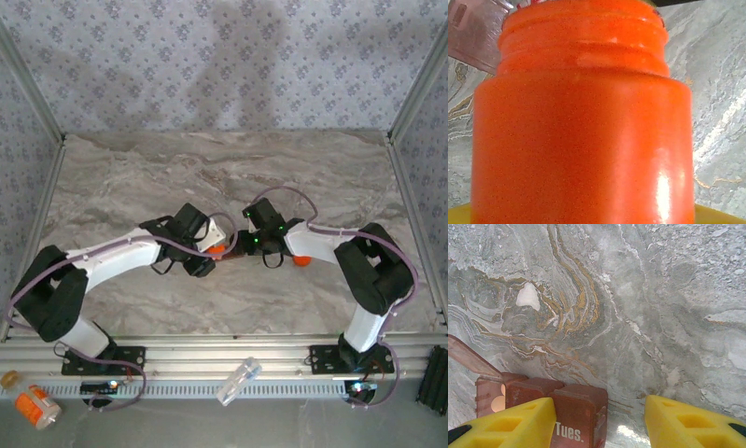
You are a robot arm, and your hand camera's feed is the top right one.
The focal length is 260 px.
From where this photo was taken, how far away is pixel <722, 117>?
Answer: 145 millimetres
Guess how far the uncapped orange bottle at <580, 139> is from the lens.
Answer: 44 millimetres
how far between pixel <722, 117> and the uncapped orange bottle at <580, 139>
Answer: 123 millimetres
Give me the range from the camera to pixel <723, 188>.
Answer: 146 millimetres
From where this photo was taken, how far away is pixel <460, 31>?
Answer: 130 millimetres
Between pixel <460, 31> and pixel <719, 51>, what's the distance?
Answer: 138 millimetres
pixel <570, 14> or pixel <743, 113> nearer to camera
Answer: pixel <570, 14>
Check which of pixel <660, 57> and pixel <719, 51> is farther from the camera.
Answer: pixel <719, 51>
